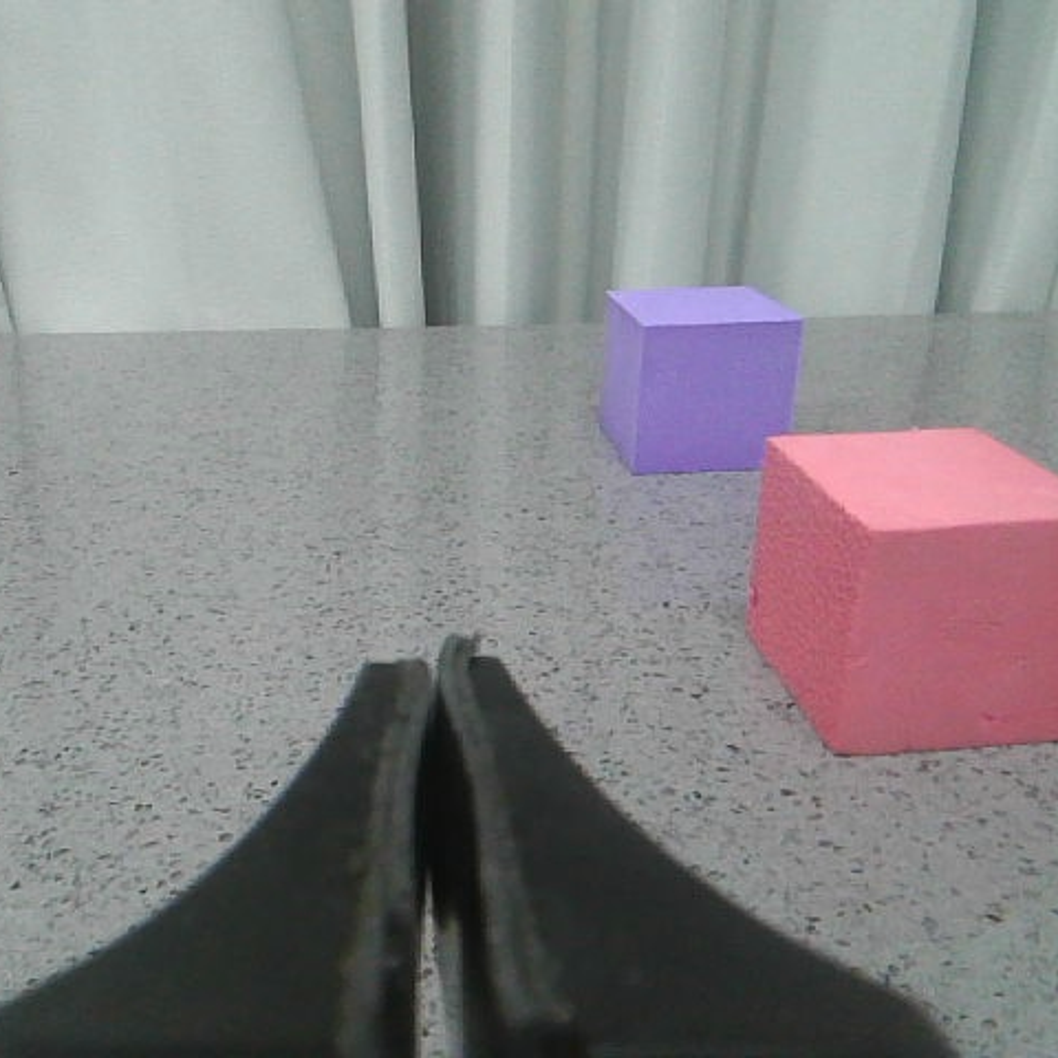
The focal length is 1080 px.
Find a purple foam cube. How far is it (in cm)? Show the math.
Location: (704, 358)
Edges: (605, 380), (796, 380)
Span in pixels = 796 - 605 = 191 px
True span ≈ 7.7 cm
Depth = focal length × true span / span in pixels = 1080 × 7.7 / 191 = 43.5 cm
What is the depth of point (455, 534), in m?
0.374
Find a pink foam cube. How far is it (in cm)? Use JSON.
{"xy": [929, 574], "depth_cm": 23.8}
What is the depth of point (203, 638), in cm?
31.1
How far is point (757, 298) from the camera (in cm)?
43.7
